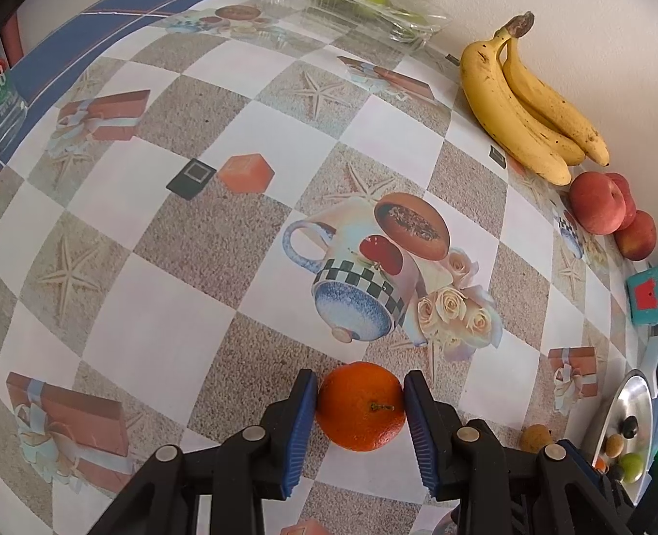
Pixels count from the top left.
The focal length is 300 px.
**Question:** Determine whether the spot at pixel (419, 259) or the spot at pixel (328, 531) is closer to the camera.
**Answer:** The spot at pixel (328, 531).

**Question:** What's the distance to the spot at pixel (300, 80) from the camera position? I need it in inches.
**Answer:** Approximately 7.4 in.

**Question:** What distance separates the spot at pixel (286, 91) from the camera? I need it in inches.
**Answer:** Approximately 7.2 in.

